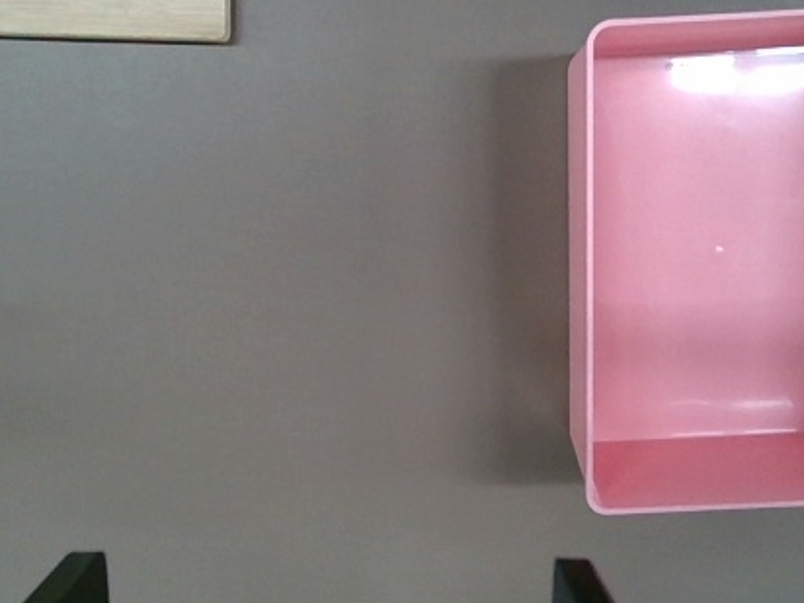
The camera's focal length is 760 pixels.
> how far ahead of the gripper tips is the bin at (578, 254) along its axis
35.9 centimeters
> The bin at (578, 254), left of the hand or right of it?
right
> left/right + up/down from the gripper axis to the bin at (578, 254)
14.5 centimeters to the right, 4.8 centimeters up
